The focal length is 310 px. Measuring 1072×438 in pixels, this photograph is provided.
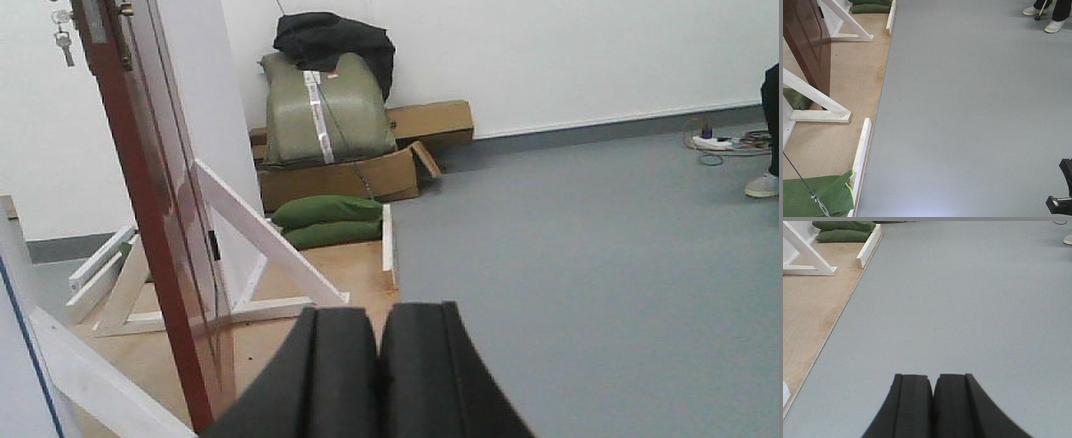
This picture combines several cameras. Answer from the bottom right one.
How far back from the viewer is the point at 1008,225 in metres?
2.75

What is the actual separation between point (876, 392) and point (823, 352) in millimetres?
374

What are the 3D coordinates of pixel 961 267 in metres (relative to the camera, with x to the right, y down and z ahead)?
(0.235, -0.437, 2.137)

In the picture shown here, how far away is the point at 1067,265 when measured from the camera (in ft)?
6.92

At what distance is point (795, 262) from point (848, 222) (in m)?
0.52

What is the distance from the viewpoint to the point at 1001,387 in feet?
4.20

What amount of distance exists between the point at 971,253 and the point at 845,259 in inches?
37.09

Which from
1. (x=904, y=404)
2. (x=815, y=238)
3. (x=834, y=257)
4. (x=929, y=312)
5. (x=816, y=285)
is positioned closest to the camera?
(x=904, y=404)

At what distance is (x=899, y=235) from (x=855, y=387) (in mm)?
1691

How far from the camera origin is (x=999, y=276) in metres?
2.02

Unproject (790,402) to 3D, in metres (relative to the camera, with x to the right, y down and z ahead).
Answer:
(-0.540, 0.290, 1.254)

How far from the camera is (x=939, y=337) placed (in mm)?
1549

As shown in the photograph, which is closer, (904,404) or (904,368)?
(904,404)

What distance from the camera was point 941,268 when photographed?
6.985 ft

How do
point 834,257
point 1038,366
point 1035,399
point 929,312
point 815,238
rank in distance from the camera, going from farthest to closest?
point 815,238, point 834,257, point 929,312, point 1038,366, point 1035,399

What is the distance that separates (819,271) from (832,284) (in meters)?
0.17

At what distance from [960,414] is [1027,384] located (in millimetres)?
1254

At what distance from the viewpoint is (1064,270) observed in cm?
205.4

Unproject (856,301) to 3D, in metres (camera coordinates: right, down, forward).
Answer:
(-0.420, -0.167, 1.833)

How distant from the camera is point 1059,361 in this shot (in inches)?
54.66

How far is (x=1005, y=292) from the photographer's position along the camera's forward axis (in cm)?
186.6

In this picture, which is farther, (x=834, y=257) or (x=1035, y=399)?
(x=834, y=257)

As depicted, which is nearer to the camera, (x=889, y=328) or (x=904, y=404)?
(x=904, y=404)
